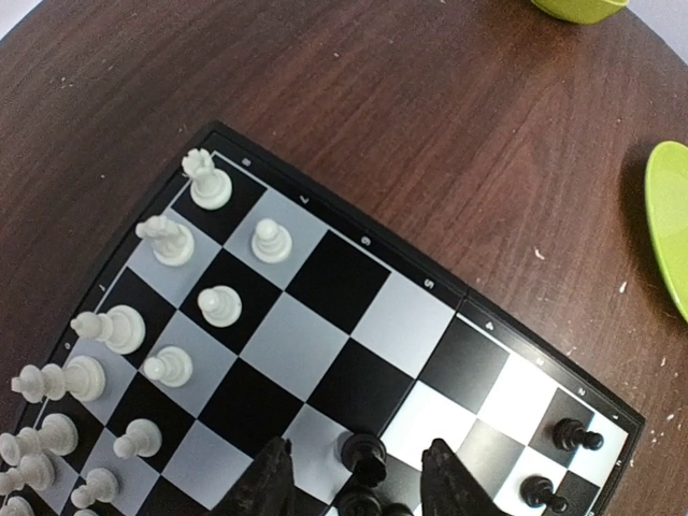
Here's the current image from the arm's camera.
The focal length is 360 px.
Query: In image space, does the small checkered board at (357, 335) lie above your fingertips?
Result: Yes.
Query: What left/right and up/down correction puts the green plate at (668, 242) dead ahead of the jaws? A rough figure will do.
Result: 219 mm to the right, 25 mm up.
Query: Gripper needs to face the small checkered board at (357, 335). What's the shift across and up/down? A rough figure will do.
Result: 0 mm to the left, 4 mm up.
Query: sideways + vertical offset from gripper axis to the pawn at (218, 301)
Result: 48 mm to the left, 27 mm up.
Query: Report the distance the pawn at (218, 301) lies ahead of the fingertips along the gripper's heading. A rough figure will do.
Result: 40 mm.
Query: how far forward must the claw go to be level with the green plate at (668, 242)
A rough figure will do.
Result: 119 mm.
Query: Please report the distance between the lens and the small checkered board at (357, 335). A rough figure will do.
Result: 141 mm.
